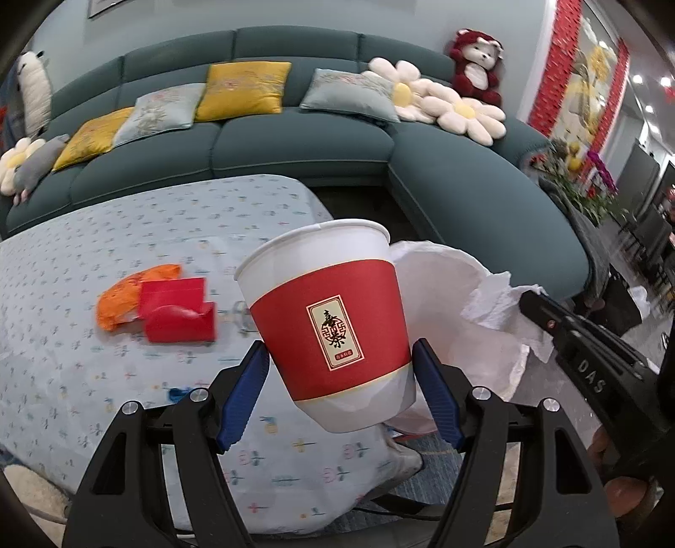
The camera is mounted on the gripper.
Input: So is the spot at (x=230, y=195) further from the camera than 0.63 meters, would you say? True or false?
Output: False.
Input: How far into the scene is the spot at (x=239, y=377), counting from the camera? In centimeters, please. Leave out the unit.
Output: 8
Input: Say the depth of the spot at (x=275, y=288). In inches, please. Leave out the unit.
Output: 4
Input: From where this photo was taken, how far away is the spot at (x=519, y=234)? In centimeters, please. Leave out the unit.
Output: 57
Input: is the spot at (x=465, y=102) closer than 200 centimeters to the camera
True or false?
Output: True.
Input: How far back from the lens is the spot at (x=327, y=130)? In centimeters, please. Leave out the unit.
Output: 87
